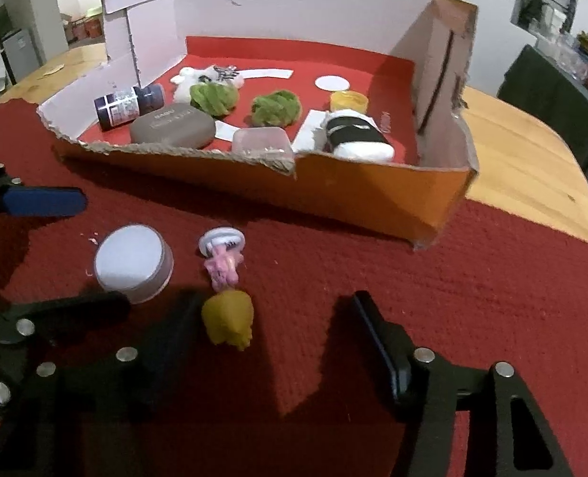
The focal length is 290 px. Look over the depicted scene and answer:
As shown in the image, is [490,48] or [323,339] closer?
[323,339]

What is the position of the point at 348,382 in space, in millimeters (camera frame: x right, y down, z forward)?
(22, 58, 106)

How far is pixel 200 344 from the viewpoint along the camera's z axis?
11.2cm

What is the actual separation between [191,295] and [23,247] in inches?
5.42

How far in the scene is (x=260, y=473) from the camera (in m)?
0.083

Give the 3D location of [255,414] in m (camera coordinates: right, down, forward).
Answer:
(-0.013, 0.068, 0.097)

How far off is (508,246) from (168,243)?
199mm

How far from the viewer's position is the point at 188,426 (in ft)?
0.301

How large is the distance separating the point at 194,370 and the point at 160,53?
30.5cm

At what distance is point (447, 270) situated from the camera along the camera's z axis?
13.8 centimetres

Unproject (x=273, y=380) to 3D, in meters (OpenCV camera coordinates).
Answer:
(-0.007, 0.056, 0.106)

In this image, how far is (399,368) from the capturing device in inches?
2.84

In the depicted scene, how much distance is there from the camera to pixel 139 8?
18.6cm

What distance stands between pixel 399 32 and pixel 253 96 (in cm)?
15.4

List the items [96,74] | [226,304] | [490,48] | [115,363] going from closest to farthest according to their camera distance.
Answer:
1. [115,363]
2. [226,304]
3. [96,74]
4. [490,48]

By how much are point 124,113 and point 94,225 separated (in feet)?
0.320

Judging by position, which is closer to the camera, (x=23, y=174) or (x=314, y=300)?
(x=314, y=300)

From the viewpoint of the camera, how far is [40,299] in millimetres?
112

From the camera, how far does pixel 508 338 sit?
11.6 centimetres

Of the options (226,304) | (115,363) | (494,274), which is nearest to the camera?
(115,363)

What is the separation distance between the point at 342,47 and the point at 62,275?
29.9 cm

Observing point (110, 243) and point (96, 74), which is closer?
point (110, 243)

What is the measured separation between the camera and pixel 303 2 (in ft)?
0.713
